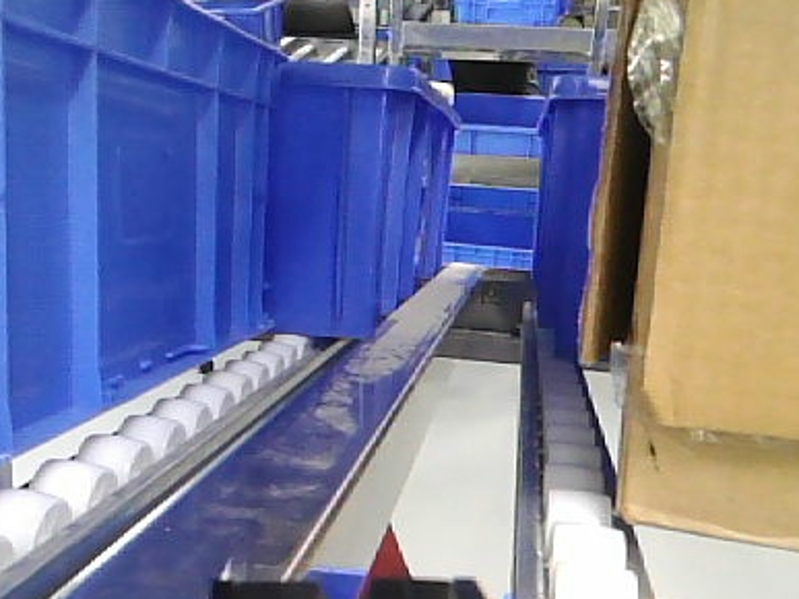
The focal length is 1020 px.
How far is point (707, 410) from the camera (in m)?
0.289
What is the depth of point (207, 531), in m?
0.303
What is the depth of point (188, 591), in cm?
25.7
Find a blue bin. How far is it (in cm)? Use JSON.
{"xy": [364, 133], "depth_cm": 63.3}
